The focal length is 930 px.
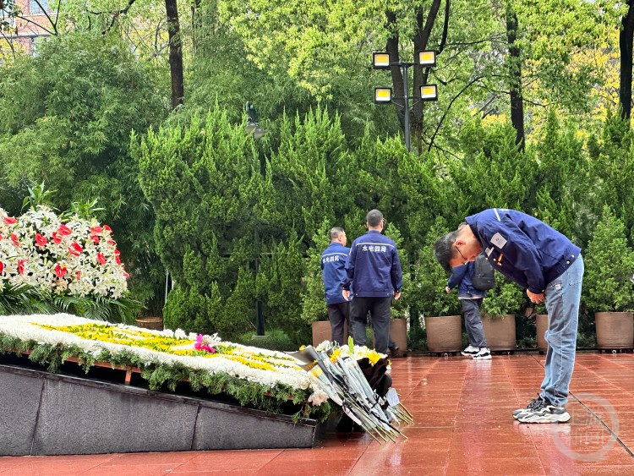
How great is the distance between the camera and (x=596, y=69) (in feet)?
79.4

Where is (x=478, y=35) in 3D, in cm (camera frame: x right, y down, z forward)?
(455, -573, 2619)

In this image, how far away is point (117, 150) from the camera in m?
22.3

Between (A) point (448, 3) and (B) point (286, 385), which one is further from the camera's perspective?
(A) point (448, 3)

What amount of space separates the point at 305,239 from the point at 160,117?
8.76 metres

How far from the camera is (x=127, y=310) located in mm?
11797

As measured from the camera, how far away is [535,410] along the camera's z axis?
274 inches

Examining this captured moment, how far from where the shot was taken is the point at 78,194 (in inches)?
838

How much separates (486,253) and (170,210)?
35.5 feet

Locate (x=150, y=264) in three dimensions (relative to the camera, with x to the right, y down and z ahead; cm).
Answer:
(-404, 63, 2244)

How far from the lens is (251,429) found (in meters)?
6.43

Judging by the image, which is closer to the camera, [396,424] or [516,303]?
[396,424]

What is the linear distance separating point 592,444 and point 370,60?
67.6 ft

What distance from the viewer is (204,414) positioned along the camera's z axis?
21.2ft

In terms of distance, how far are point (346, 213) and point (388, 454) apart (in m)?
10.6

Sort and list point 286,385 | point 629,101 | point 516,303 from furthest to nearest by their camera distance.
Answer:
point 629,101 > point 516,303 > point 286,385

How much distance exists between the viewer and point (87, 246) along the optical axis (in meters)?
11.0

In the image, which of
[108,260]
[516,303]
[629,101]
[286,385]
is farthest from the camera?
[629,101]

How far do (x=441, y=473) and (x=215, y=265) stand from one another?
11.7 meters

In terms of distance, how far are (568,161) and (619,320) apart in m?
2.89

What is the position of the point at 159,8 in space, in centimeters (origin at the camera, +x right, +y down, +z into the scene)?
(-574, -834, 3372)

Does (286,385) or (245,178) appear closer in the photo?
(286,385)

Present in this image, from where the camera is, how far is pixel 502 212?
682cm
